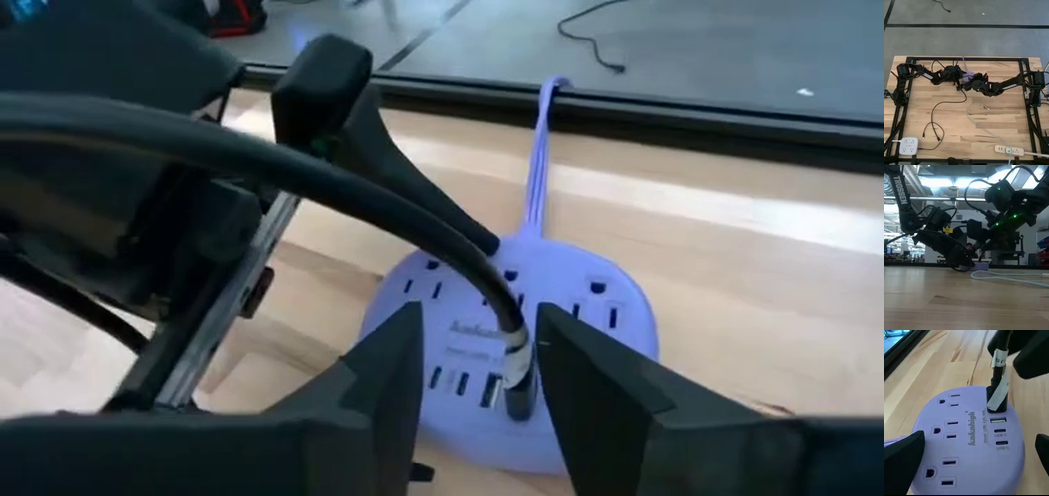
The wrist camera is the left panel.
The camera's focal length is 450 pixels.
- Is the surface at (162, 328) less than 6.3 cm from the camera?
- no
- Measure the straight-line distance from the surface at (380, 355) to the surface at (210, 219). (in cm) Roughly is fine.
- 9 cm
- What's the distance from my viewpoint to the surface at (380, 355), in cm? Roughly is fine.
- Roughly 7 cm.
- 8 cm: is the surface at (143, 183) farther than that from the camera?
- yes
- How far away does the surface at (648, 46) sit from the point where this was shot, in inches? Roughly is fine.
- I'd say 73 in.
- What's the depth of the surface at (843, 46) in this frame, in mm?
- Looks like 1612 mm.
